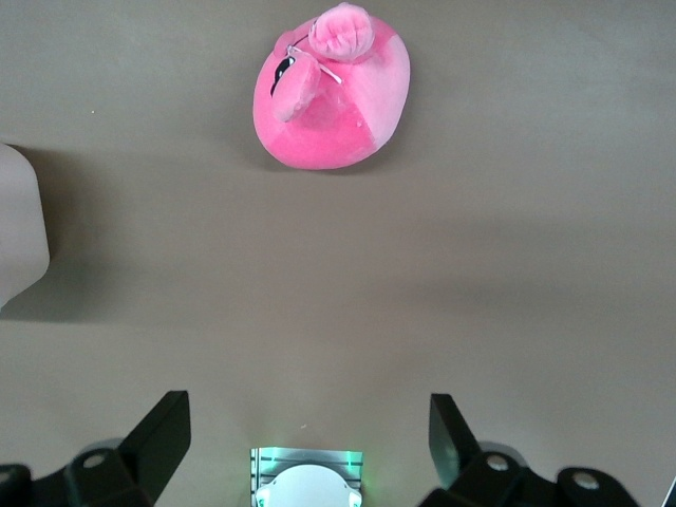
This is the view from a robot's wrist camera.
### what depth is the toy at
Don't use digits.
Thirty-eight centimetres.

